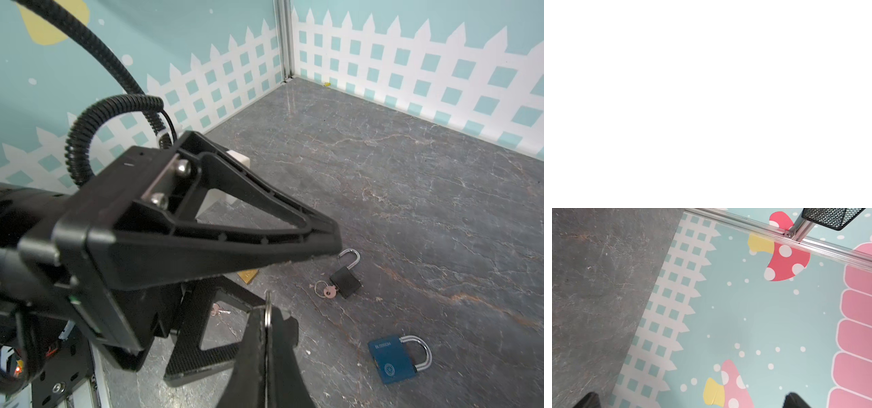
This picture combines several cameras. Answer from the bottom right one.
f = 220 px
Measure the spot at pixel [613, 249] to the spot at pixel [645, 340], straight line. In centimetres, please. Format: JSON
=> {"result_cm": 40.1}
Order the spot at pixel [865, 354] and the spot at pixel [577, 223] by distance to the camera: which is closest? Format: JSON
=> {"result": "spot at pixel [577, 223]"}
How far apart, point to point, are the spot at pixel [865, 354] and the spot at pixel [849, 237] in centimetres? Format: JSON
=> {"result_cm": 36.1}
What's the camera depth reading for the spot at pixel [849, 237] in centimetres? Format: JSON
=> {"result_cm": 76.1}
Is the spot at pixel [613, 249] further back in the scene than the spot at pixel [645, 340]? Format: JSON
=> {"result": false}
